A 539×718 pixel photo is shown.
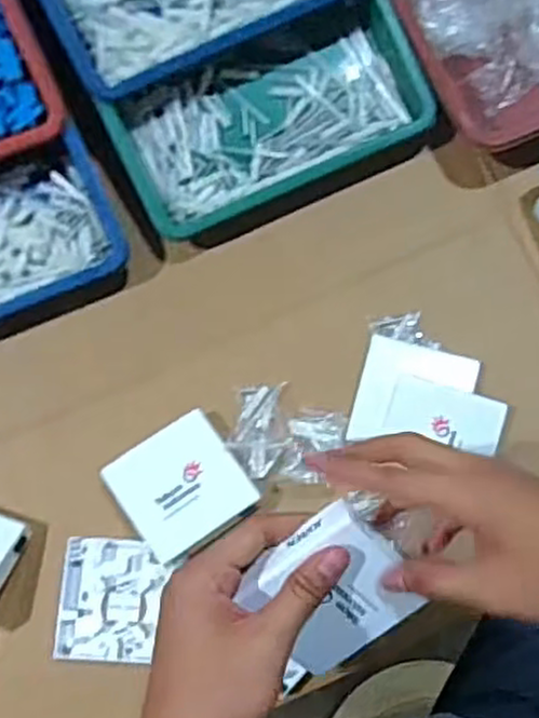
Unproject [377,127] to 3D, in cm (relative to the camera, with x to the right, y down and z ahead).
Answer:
(9.0, -18.5, 63.8)

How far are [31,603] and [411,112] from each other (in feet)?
1.576

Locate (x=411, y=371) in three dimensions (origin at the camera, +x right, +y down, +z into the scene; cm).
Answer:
(10.8, 1.0, 58.1)

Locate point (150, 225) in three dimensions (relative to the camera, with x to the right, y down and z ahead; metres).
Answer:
(-0.090, -0.104, 0.642)

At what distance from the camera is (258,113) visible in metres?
0.649

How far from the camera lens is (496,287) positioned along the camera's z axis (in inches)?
24.53

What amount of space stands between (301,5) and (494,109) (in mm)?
171

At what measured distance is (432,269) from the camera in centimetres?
64.1

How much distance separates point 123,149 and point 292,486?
11.39 inches

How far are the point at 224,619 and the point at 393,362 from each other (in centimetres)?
26.0

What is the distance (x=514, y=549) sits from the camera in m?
0.368

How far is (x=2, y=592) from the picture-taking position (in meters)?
0.592

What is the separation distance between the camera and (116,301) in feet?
2.095

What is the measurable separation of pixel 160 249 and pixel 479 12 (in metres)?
0.320

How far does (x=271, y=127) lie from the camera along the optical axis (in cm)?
64.6

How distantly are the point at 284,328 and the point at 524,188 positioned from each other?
224 millimetres

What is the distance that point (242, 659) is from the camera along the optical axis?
384 mm

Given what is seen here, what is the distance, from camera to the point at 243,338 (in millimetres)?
642
